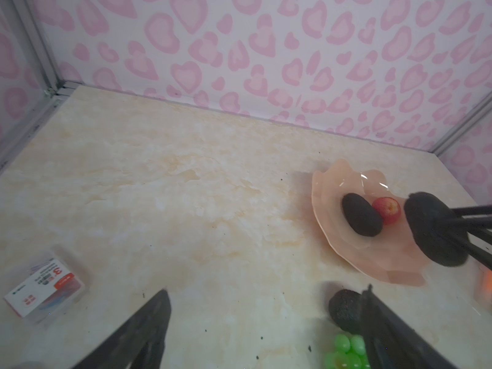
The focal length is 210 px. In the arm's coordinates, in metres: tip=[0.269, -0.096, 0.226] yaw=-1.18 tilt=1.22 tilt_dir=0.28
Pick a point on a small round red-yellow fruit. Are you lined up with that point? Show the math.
Small round red-yellow fruit: at (386, 205)
Where the gripper would land if it went straight down: (210, 355)
Error right in the picture ≈ 0.301 m
Error up in the picture ≈ 0.217 m
Picture right, in the arm's axes = (cos(yaw), sin(yaw)) = (cos(-1.18), sin(-1.18)) = (0.381, -0.925)
Picture up, in the arm's axes = (-sin(yaw), cos(yaw)) = (0.925, 0.381)
Move = error right · picture right + error up · picture up = 0.301 · (0.381, -0.925) + 0.217 · (0.925, 0.381) = (0.315, -0.196) m
New position = tip + move = (0.269, -0.096) + (0.315, -0.196) = (0.584, -0.292) m
Distance to move = √(0.315² + (-0.196)²) = 0.371 m
Lined up (within 0.02 m)? 0.371 ≥ 0.02, so no
